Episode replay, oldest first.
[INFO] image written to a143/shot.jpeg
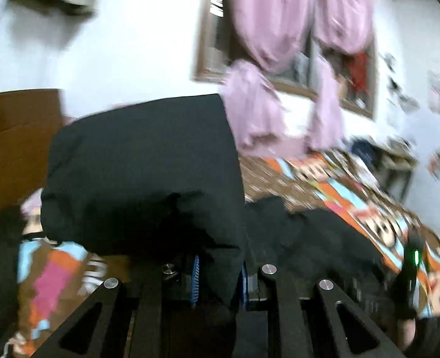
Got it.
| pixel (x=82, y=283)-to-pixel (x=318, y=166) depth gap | 0.88 m |
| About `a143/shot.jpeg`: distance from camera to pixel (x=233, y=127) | 1.20 m |
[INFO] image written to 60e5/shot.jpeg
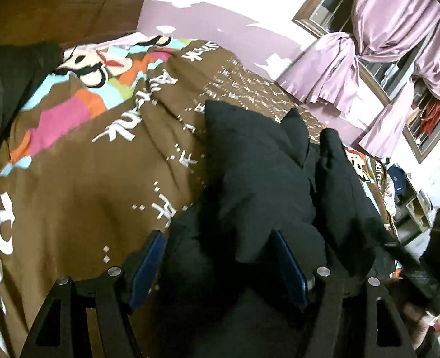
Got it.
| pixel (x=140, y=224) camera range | 0.15 m |
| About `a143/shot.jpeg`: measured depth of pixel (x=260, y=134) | 1.30 m |
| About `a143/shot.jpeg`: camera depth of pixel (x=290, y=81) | 1.25 m |
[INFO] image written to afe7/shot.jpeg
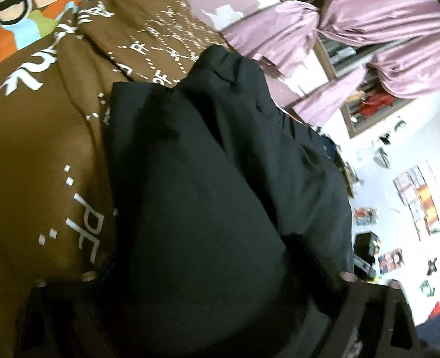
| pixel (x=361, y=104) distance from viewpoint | 1.36 m |
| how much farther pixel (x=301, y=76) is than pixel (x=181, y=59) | 0.82 m |
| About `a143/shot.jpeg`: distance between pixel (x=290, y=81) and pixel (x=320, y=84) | 0.25 m |
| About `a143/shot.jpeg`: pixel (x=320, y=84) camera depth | 1.21 m |
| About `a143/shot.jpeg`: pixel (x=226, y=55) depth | 1.13 m |
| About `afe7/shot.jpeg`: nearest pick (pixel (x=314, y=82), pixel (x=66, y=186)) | pixel (x=66, y=186) |
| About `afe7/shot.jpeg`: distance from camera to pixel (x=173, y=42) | 0.29 m |
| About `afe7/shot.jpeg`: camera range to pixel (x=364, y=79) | 1.13 m |
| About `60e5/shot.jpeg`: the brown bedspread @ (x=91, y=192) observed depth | 0.16 m |
